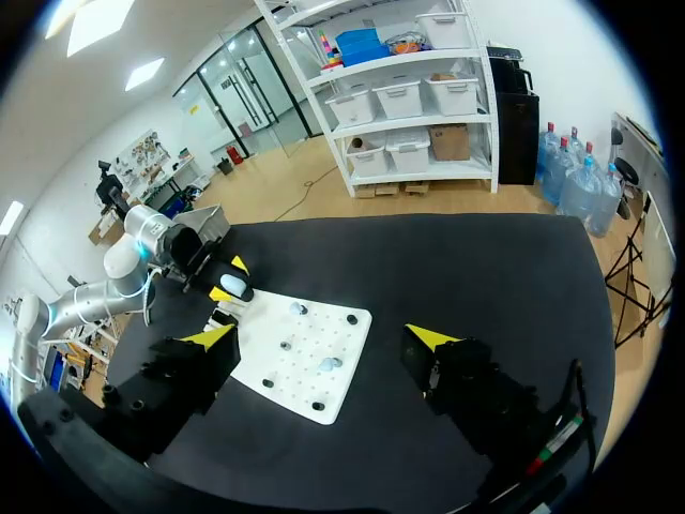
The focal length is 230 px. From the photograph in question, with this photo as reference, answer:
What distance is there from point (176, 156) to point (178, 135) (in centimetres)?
50.5

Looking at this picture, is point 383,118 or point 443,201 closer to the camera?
point 383,118

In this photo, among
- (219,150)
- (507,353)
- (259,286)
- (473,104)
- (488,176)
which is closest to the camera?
(507,353)

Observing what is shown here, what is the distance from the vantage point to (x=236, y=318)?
362mm

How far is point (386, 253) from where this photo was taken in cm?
35.1

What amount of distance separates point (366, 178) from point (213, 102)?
3.876m

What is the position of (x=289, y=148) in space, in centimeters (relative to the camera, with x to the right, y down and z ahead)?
(-66.3, -172.0, 353.4)

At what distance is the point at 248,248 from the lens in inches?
20.05

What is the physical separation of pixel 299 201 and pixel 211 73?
135.65 inches

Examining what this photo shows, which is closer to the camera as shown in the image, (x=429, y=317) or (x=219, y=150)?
(x=429, y=317)

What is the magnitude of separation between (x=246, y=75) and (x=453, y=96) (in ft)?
8.813

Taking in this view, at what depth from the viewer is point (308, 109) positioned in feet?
10.403

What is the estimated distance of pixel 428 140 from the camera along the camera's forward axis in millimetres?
1282

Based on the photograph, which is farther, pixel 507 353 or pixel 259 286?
pixel 259 286

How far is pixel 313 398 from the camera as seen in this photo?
0.758ft

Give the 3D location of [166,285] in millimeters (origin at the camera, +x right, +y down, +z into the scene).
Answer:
(-504, 111, 567)

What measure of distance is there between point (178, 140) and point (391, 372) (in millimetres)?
5471

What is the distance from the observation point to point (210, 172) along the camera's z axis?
4534 mm

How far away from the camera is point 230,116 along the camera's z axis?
11.795 ft

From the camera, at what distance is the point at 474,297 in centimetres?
24.4

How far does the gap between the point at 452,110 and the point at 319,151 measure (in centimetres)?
216.7

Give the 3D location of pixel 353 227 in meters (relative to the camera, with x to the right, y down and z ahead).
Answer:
(0.047, -0.042, 0.421)

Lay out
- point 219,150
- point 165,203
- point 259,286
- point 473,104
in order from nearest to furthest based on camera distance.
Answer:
point 259,286 < point 473,104 < point 165,203 < point 219,150
